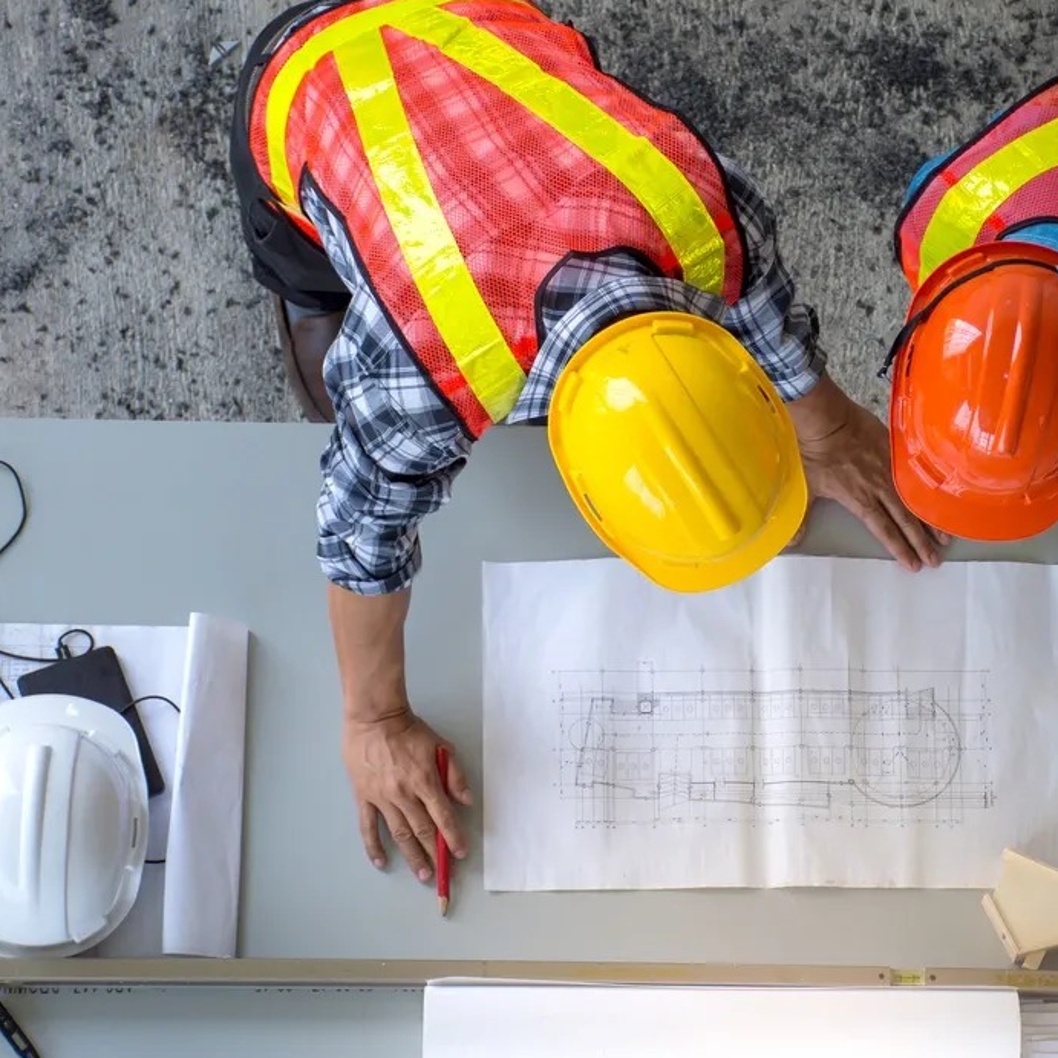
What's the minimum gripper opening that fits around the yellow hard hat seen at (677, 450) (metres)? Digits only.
0.20
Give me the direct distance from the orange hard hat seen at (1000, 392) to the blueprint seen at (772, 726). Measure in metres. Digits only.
0.56
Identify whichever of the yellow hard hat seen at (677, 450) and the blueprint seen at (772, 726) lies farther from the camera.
blueprint
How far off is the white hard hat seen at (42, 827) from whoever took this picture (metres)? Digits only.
1.75
